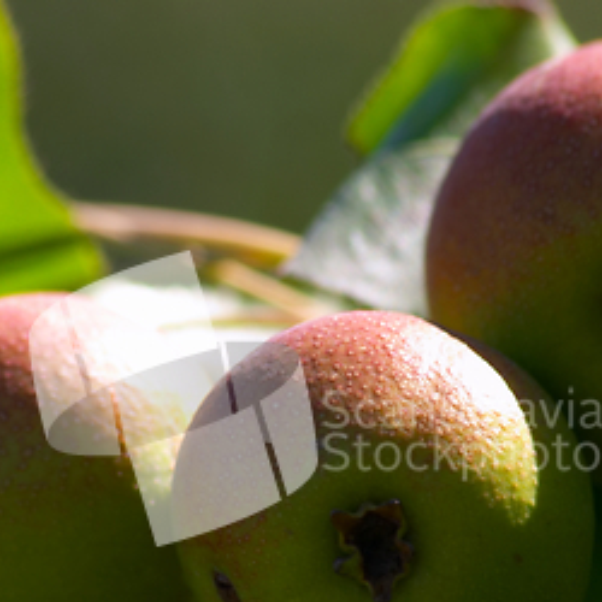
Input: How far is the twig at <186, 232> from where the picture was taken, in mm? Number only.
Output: 285
